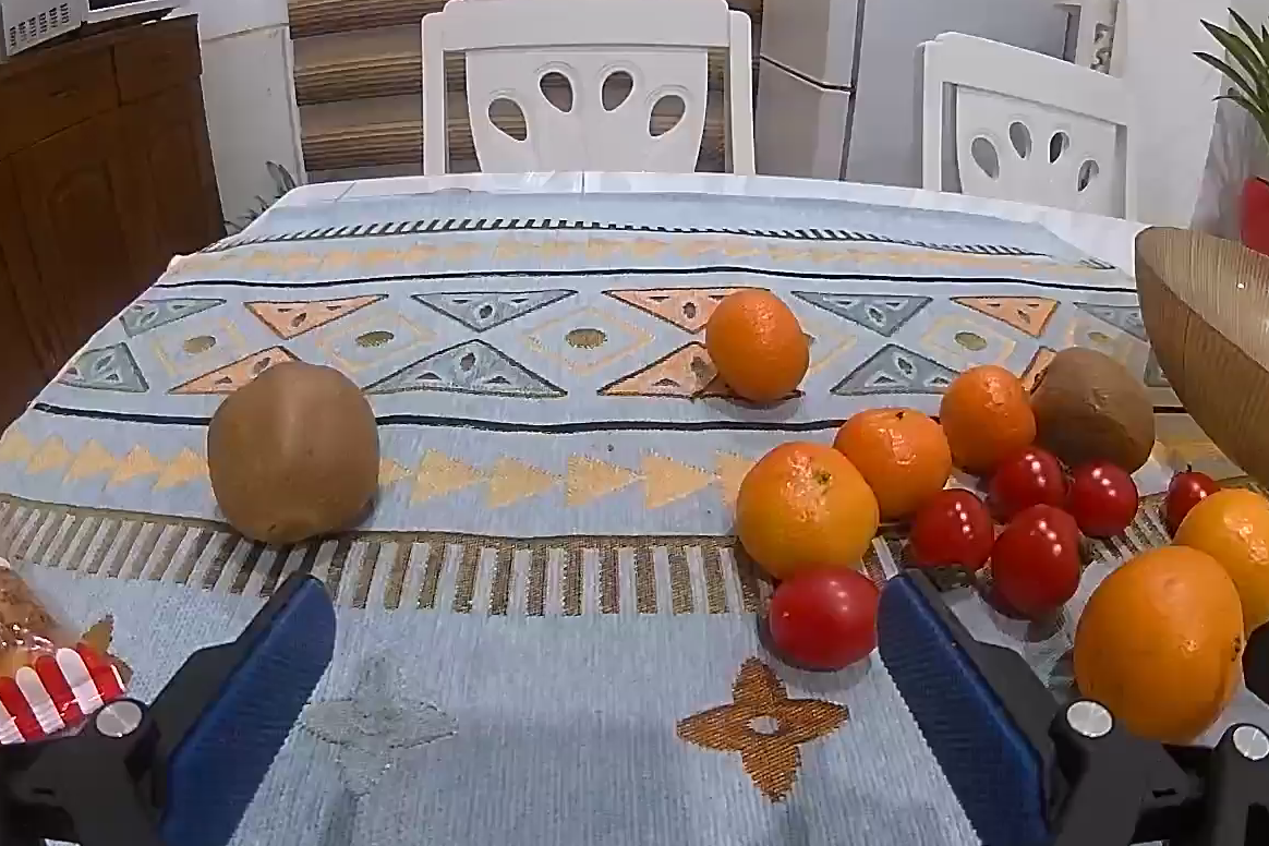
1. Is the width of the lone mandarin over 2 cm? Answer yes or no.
yes
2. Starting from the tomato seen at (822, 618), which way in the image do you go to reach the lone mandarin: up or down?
up
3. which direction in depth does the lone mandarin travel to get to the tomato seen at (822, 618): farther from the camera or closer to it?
closer
